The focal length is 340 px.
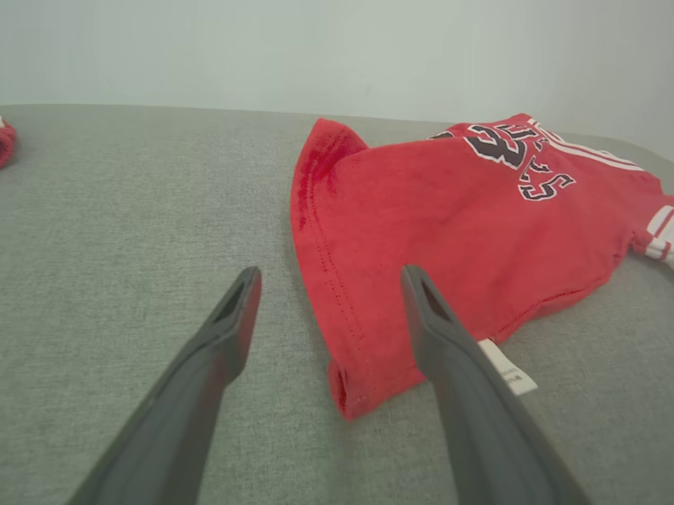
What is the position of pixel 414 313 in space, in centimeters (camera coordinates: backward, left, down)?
(-8.9, -2.1, 1.6)

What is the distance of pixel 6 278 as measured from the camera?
0.546ft

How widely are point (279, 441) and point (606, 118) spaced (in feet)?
3.13

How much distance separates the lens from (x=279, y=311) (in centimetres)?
17.5

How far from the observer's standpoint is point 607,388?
173 millimetres

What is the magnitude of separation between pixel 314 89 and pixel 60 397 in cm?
57.4

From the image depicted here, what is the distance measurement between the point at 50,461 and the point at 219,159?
0.746ft

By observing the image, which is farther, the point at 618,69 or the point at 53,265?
the point at 618,69

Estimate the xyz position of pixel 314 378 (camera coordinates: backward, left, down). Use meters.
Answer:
(-0.152, 0.010, 0.058)

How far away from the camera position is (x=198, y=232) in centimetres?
20.9

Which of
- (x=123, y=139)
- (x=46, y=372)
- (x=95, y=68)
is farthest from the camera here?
(x=95, y=68)

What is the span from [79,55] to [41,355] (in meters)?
0.54

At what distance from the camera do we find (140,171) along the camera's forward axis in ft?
0.83

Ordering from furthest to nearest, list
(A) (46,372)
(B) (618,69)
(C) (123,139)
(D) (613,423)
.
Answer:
(B) (618,69)
(C) (123,139)
(D) (613,423)
(A) (46,372)

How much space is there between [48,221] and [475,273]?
0.857 feet

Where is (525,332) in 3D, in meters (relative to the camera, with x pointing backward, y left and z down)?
(-0.189, -0.106, 0.045)

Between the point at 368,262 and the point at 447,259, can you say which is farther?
the point at 447,259

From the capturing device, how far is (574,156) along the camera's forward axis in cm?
36.6

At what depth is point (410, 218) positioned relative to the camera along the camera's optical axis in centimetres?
20.1

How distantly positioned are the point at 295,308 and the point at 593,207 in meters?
0.28

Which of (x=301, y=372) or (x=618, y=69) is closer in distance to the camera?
(x=301, y=372)

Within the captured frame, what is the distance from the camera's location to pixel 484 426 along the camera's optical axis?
0.06 m

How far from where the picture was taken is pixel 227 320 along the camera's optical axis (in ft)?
0.27
